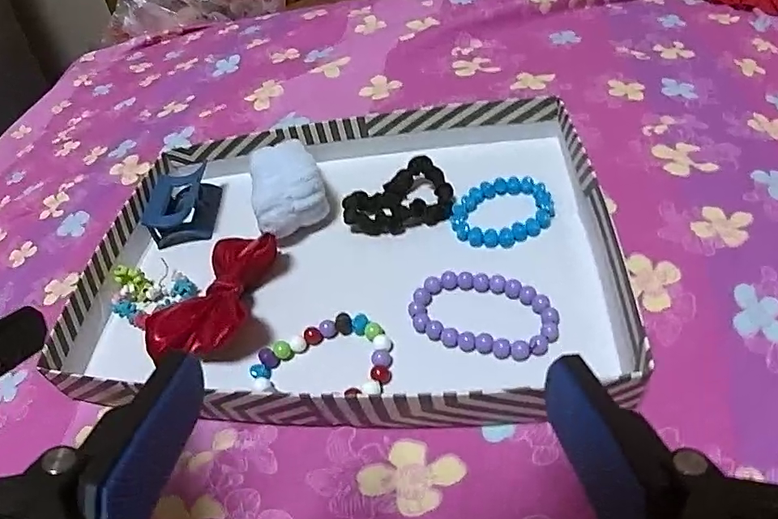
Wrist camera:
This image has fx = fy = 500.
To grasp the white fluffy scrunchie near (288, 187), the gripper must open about 0.05 m.
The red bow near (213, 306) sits 0.27 m from the camera.
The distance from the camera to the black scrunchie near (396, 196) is 0.33 m.
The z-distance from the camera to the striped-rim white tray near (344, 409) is 0.20 m.
